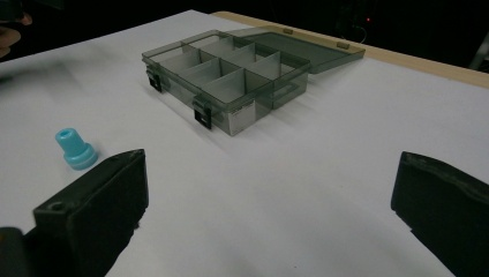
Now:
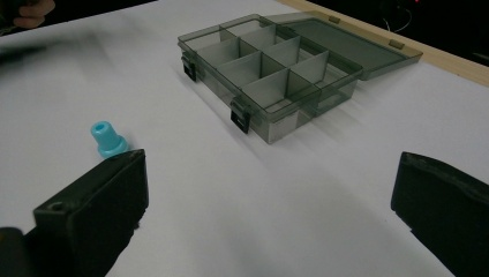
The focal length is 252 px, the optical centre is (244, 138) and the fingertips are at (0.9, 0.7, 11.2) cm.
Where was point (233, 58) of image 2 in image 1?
[194, 65]
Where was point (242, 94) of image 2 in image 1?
[202, 92]
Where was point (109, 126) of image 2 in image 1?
[74, 132]
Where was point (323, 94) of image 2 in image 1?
[276, 85]
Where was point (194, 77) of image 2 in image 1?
[159, 89]
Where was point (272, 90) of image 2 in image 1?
[232, 88]
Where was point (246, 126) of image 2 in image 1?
[208, 122]
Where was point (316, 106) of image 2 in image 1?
[272, 96]
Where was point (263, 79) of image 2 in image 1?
[221, 78]
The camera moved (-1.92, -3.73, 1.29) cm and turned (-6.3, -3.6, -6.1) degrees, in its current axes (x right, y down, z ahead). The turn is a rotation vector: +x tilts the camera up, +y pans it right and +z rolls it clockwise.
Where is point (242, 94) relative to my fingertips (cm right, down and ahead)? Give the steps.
In image 1: (202, 92)
Lens distortion: small
With the camera's turn undone = (202, 92) rotated by (6.3, 3.6, 6.1) degrees = (224, 60)
Parallax in y = 60 - 94 = -34 px
Pixels from centre = 60 - 138 = -78 px
Depth = (focal length * move down - pixels from centre * move ahead) / parallax = (252 * (-3.73) - (-78) * 1.29) / (-34) = (-939.96 - (-100.62)) / (-34) = -839.34 / (-34) = 24.7 cm
Right of the camera = (x - centre x) * depth / focal length = (242 - 244) * 24.7 / 252 = -0.2 cm
Down from the camera = (y - centre y) * depth / focal length = (94 - 138) * 24.7 / 252 = -4.3 cm
Offset = (right, down, depth) - fingertips = (-0.2, -4.3, 24.7) - (0.9, 0.7, 11.2) = (-1.1, -5.0, 13.5) cm
Would the fingertips close on that exact spot? no
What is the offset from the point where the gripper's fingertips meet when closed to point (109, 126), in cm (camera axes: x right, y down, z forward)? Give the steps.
In image 1: (74, 132)
Lens distortion: small
With the camera's turn undone = (74, 132) rotated by (6.3, 3.6, 6.1) degrees = (97, 88)
Parallax in y = 88 - 126 = -38 px
Pixels from centre = 88 - 138 = -50 px
Depth = (focal length * move down - pixels from centre * move ahead) / parallax = (252 * (-3.73) - (-50) * 1.29) / (-38) = (-939.96 - (-64.5)) / (-38) = -875.46 / (-38) = 23.0 cm
Right of the camera = (x - centre x) * depth / focal length = (109 - 244) * 23.0 / 252 = -12.3 cm
Down from the camera = (y - centre y) * depth / focal length = (126 - 138) * 23.0 / 252 = -1.1 cm
Offset = (right, down, depth) - fingertips = (-12.3, -1.1, 23.0) - (0.9, 0.7, 11.2) = (-13.2, -1.8, 11.8) cm
Would the fingertips close on that exact spot? no
